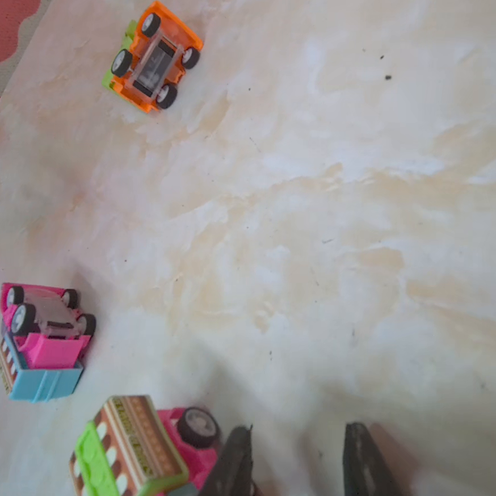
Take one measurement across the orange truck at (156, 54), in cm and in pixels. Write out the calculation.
Physical size ≈ 4.6 cm
Edge pixels: (129, 100), (178, 19)
Apparent size = sqrt((178 - 129)^2 + (100 - 19)^2) = 95 px
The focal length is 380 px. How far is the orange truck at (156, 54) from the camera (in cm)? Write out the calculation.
Distance = focal length * physical size / apparent size = 380 * 4.6 / 95 = 18.4 cm
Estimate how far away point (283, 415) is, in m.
0.11
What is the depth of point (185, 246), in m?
0.16
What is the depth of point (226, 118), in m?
0.17
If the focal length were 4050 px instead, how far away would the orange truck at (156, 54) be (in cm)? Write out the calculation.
Distance = focal length * physical size / apparent size = 4050 * 4.6 / 95 = 196.1 cm
